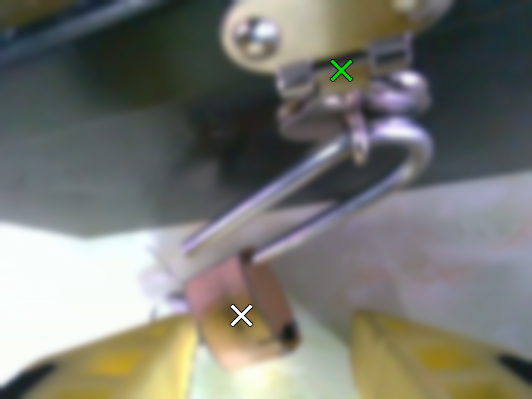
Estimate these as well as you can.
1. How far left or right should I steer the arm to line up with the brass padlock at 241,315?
left 0.3 inches
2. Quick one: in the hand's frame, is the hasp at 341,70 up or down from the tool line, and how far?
up 2.7 inches
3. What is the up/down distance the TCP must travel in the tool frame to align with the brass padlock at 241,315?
up 0.4 inches
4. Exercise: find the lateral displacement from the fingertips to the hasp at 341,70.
right 0.3 inches
